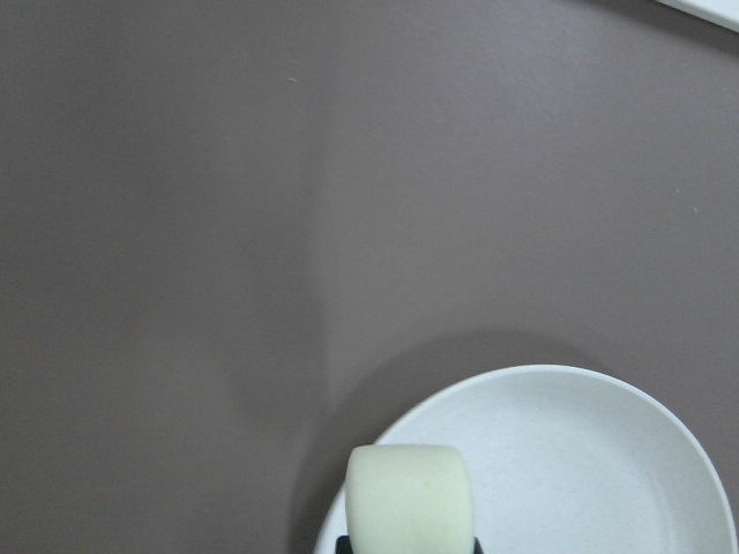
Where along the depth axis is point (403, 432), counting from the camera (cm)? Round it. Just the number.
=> 25
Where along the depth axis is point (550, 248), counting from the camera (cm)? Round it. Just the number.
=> 29
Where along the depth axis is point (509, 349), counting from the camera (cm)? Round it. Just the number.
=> 28
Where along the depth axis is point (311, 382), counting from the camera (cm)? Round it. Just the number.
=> 26
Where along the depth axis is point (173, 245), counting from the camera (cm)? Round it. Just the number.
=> 26
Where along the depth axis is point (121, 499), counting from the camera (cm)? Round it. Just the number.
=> 25
